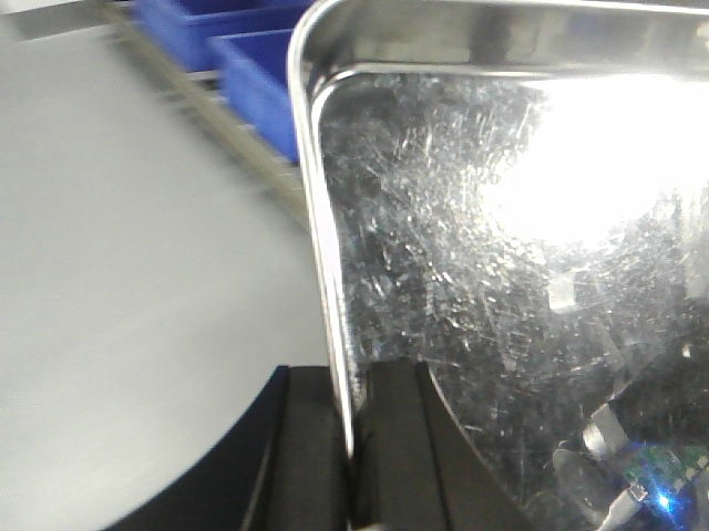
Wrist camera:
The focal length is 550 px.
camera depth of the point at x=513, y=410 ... 15.4cm
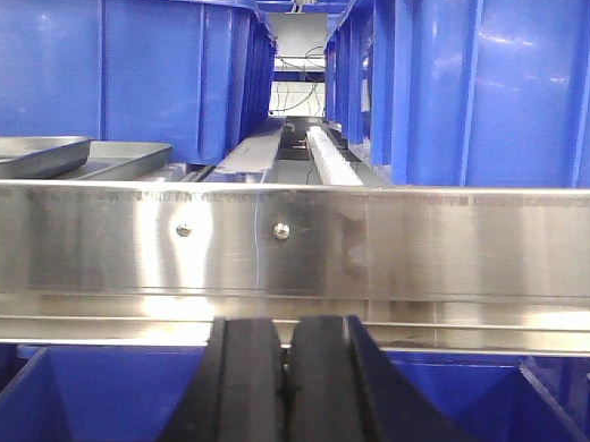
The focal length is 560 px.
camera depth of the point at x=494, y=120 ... 33.4cm
